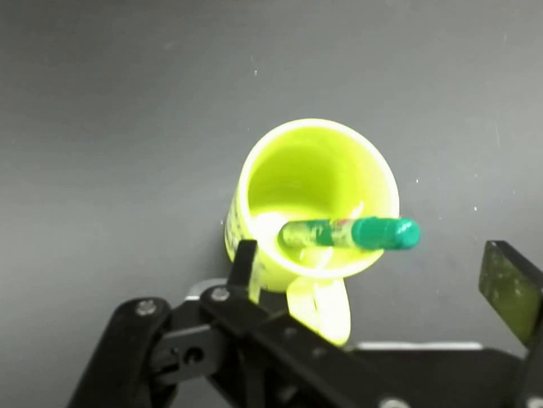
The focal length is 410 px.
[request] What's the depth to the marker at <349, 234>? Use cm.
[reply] 19.3 cm
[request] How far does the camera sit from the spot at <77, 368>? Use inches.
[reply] 10.0 in
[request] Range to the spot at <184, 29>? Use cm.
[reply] 32.9 cm
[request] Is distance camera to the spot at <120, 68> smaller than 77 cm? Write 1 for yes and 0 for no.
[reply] 1
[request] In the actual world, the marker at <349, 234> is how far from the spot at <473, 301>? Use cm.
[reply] 17.8 cm
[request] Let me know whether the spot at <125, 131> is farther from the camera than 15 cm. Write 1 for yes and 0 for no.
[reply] 1
